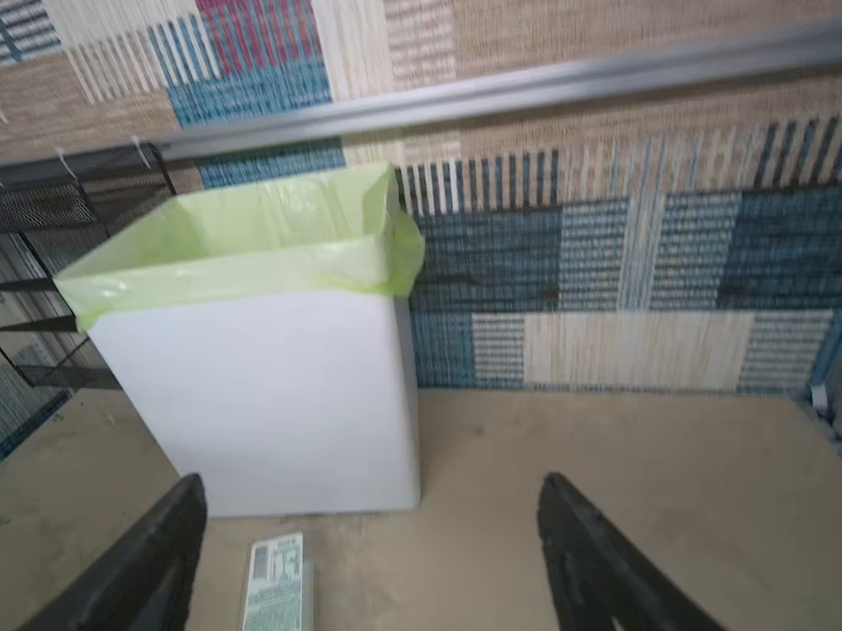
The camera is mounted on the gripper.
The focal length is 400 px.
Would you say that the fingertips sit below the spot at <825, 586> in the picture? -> no
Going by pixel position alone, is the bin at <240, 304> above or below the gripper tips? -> above
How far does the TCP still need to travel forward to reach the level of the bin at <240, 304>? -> ~0.224 m
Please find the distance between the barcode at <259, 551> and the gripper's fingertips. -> ~0.381 m
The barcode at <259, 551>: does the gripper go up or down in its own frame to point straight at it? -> down
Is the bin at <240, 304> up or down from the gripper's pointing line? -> down
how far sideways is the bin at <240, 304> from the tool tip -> left by 0.106 m
